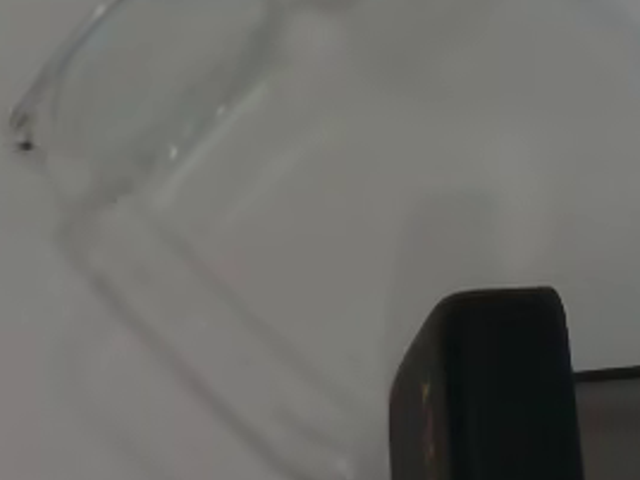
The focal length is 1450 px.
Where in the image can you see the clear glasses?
[254,3]

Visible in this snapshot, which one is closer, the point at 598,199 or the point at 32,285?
the point at 598,199

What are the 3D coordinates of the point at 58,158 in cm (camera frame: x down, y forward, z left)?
(-2.0, 36.4, 6.6)

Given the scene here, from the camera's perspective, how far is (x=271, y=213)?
336 millimetres

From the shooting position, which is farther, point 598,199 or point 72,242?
point 72,242

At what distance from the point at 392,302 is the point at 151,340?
0.059 metres

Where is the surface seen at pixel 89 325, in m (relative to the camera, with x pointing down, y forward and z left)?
(0.021, 0.346, 0.055)

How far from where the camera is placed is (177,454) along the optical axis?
0.327 m

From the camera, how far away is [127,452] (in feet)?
1.089

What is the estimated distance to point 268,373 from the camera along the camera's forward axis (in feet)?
1.064

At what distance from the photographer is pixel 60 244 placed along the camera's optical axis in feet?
1.170

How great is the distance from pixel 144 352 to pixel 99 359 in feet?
0.040

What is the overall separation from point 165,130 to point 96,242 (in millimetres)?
32

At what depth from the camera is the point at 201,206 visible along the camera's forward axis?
343 millimetres

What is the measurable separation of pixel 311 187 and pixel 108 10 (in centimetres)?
8.2

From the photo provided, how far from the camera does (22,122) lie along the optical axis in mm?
372

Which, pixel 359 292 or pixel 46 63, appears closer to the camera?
pixel 359 292

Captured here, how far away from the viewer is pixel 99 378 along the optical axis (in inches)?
13.40
